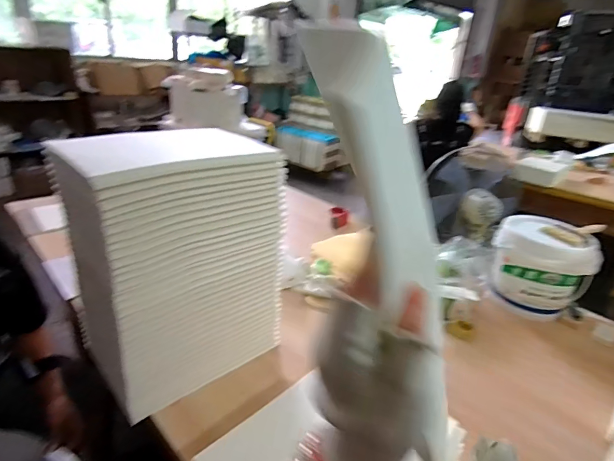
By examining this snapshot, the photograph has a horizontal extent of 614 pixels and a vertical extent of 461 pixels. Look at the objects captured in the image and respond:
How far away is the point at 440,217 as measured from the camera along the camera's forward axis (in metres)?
1.608

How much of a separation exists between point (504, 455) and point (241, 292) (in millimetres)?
619

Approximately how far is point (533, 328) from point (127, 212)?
44.68 inches

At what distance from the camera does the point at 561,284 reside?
110.7cm

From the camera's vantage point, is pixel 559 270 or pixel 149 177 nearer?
pixel 149 177

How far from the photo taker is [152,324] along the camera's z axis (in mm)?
721

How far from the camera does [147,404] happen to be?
2.464 feet

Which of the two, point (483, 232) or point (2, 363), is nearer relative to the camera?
point (2, 363)

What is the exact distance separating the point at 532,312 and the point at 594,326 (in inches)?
6.17

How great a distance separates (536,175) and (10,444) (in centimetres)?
283.0

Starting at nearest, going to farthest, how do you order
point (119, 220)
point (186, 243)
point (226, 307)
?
point (119, 220) < point (186, 243) < point (226, 307)

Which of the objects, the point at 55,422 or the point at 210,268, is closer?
the point at 210,268

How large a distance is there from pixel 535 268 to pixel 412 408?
42.66 inches

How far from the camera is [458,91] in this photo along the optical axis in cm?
230.6

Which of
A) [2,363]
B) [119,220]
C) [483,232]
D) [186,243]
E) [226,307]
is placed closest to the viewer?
[119,220]

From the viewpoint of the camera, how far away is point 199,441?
2.407ft

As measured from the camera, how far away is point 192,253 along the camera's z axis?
2.423ft

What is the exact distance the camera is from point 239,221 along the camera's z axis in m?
0.785

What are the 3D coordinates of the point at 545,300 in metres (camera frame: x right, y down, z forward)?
(0.704, 0.206, 1.154)

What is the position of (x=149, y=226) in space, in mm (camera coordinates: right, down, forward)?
(-266, -7, 661)

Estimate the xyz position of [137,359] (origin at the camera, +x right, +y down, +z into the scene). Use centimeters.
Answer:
(-31.1, 23.7, 71.8)

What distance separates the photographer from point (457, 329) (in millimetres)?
1070

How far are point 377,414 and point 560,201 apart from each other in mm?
2431
